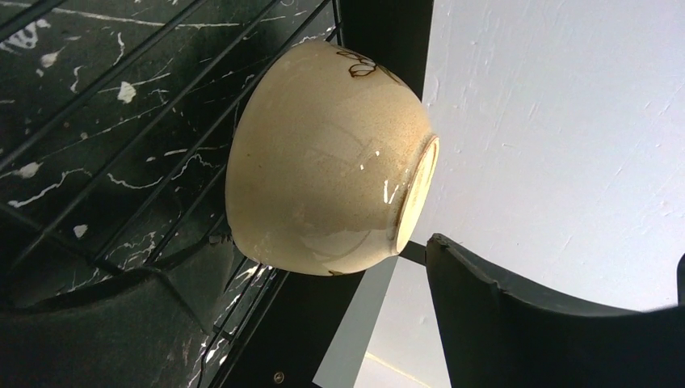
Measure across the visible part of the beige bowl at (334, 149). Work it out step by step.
Physical size: about 9.6 cm
Edge pixels: (295, 271), (366, 58)
Size in pixels = sqrt((366 - 295)^2 + (271 - 58)^2) = 225 px
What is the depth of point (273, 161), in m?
0.130
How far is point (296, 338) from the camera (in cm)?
19.8
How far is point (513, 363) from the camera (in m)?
0.075
